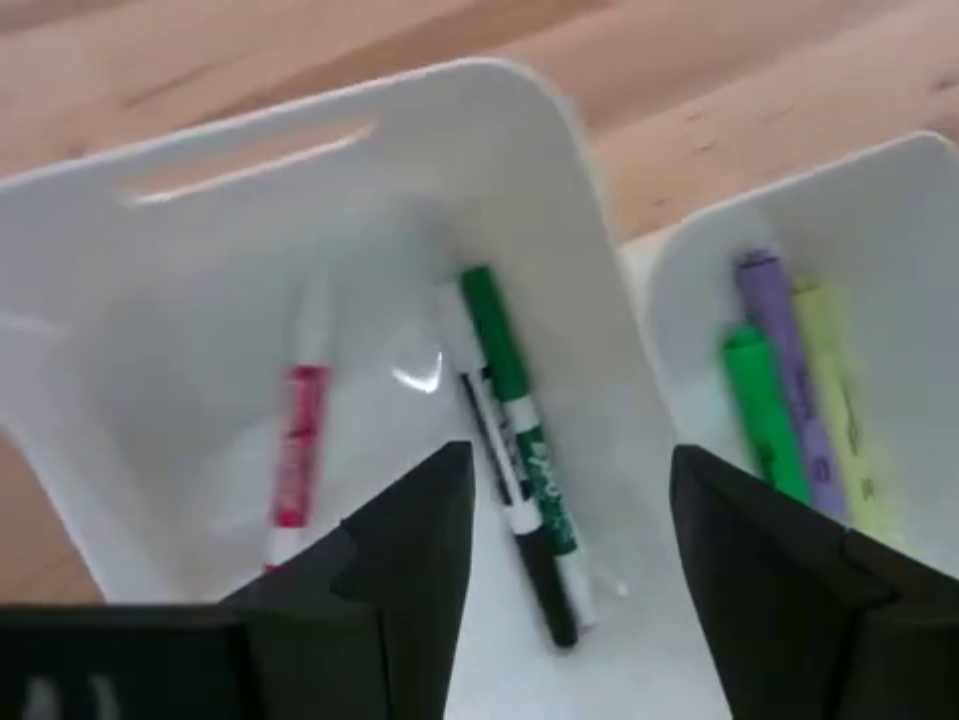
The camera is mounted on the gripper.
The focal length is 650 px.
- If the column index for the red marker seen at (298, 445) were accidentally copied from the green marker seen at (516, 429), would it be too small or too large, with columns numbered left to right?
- Too large
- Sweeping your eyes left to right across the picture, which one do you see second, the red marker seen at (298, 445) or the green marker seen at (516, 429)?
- The green marker
